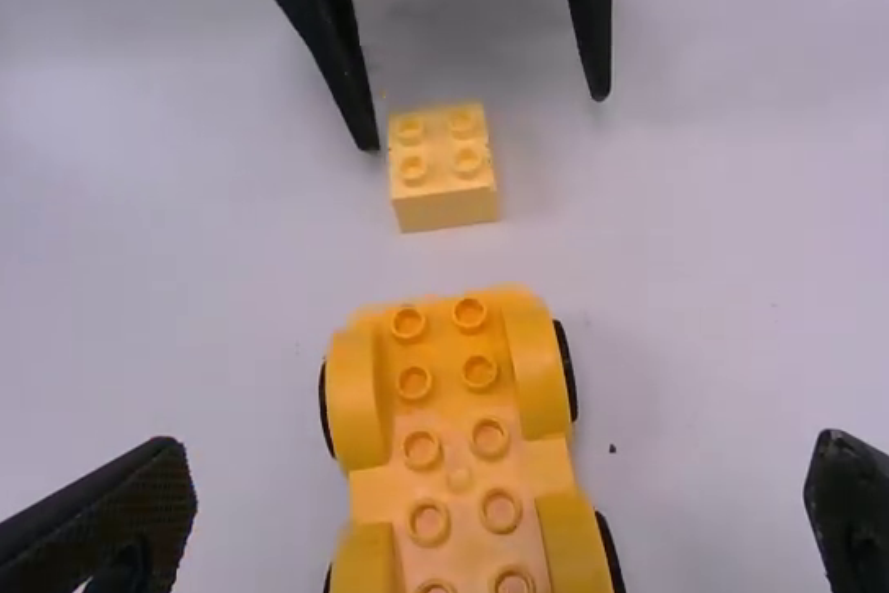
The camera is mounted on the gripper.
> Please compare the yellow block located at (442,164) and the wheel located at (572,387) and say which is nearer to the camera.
The wheel.
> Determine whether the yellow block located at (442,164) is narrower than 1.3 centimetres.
No.
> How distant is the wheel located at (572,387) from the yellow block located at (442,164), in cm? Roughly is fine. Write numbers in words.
Eight centimetres.
